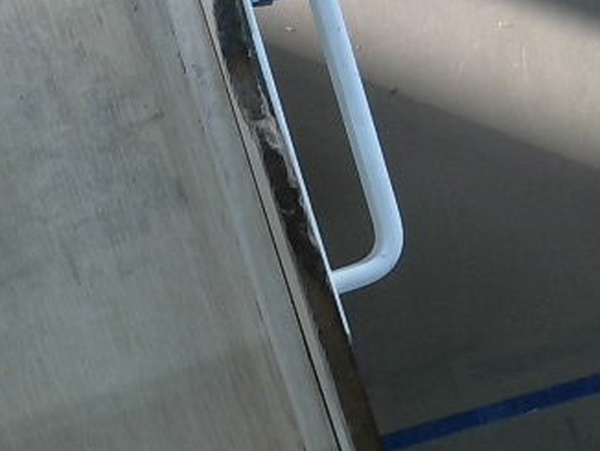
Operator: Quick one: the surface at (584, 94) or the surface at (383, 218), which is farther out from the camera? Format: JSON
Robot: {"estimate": "surface at (584, 94)"}
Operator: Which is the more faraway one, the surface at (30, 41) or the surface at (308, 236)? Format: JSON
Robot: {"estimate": "surface at (30, 41)"}
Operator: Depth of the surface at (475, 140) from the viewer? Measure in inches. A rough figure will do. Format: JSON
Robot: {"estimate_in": 17}
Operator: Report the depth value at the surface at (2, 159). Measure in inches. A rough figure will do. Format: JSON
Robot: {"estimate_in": 13}
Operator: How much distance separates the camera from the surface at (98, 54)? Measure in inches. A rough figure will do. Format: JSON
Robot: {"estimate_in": 13}
